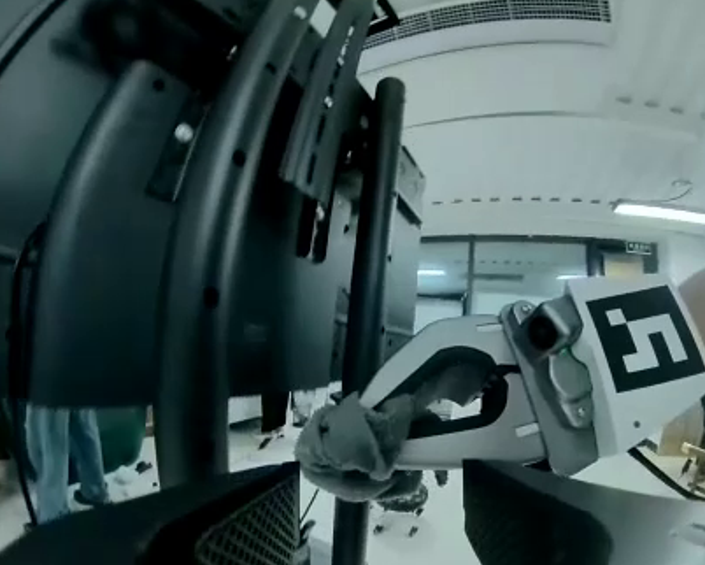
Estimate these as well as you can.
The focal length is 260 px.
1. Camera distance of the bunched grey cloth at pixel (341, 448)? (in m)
The bunched grey cloth at pixel (341, 448) has a depth from the camera of 0.098 m.
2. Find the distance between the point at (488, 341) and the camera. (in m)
Measured from the camera, the point at (488, 341) is 0.140 m away.
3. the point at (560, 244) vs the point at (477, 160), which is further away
Out of the point at (560, 244) and the point at (477, 160), the one further from the camera is the point at (560, 244).
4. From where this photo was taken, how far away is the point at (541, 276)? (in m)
The picture puts the point at (541, 276) at a depth of 3.110 m.
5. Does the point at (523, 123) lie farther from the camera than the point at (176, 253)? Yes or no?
Yes.
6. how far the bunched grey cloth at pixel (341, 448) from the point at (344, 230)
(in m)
The bunched grey cloth at pixel (341, 448) and the point at (344, 230) are 0.376 m apart.
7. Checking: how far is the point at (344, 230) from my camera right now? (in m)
The distance between the lens and the point at (344, 230) is 0.441 m.
